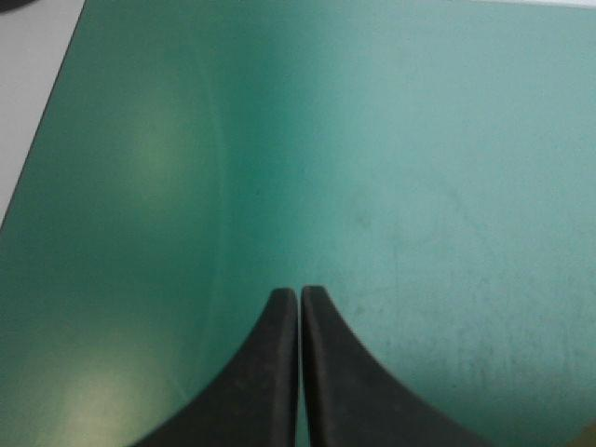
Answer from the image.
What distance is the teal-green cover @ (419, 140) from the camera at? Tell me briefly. Somewhere near 446 millimeters.
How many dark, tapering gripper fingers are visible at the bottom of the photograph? There are two dark gripper fingers visible.
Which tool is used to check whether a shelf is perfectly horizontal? A spirit level
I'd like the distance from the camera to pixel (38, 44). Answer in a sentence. Its depth is about 493 millimeters.
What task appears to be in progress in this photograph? Positioning a gripper over a surface
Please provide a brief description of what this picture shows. The picture shows a smooth, teal-green surface with soft light reflections, and a dark, pointed gripper extending into view from the bottom edge.
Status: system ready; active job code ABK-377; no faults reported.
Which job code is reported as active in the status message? The active job code is ABK-377.
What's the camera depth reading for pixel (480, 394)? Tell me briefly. Around 358 millimeters.
